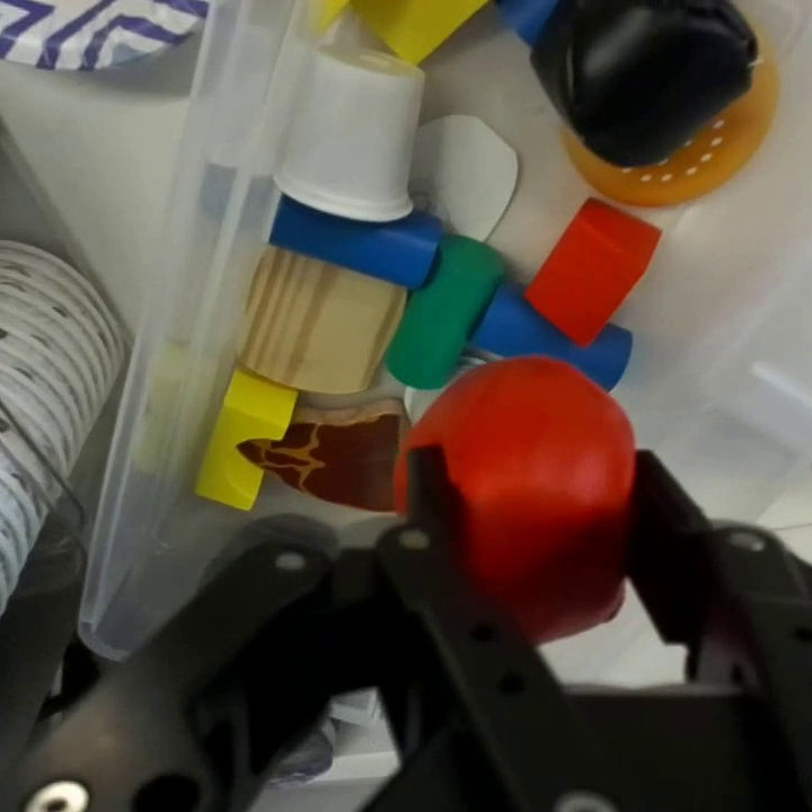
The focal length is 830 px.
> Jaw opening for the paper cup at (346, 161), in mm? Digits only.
40
